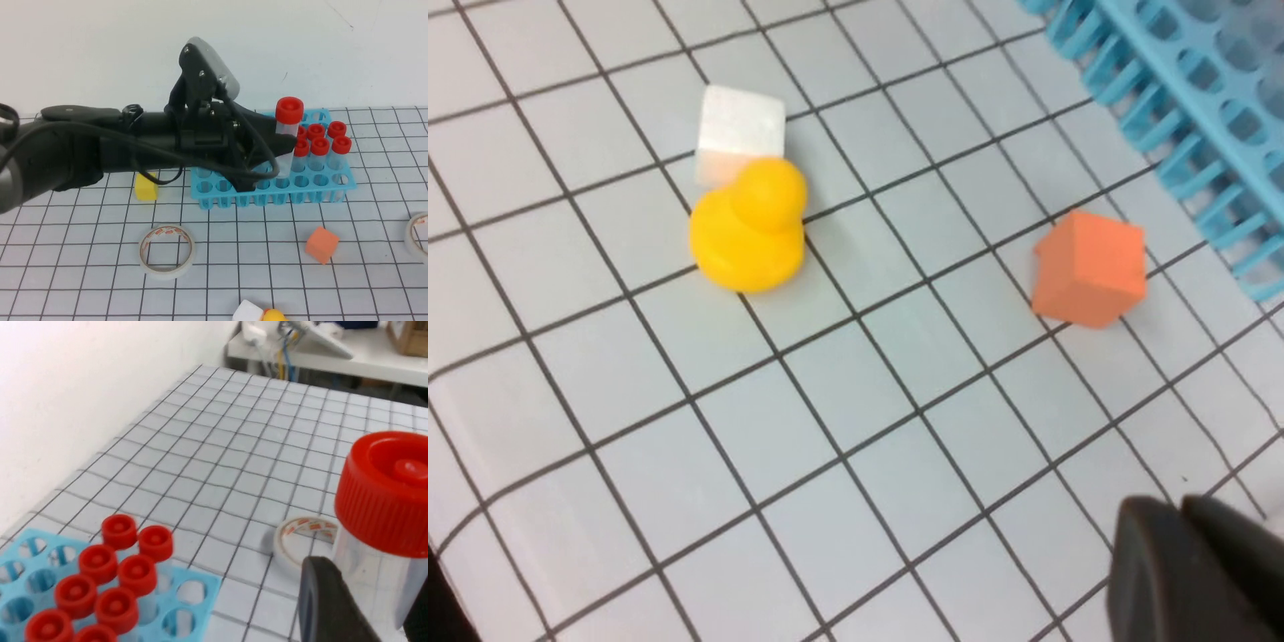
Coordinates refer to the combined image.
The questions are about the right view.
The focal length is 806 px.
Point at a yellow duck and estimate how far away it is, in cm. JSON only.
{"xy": [749, 228], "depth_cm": 31.3}
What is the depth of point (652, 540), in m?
0.284
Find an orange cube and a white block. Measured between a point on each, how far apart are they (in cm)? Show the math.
Orange cube: at (1089, 267), depth ~ 34.0 cm
White block: at (740, 128), depth ~ 32.7 cm
Gap in the image plane ~ 15.5 cm
Depth gap = 34.0 - 32.7 = 1.3 cm
Total distance = sqrt(gap in the image plane**2 + depth gap**2) = sqrt(15.5**2 + 1.3**2) = 15.6 cm
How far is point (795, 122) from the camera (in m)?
0.370
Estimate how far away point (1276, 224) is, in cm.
40.3
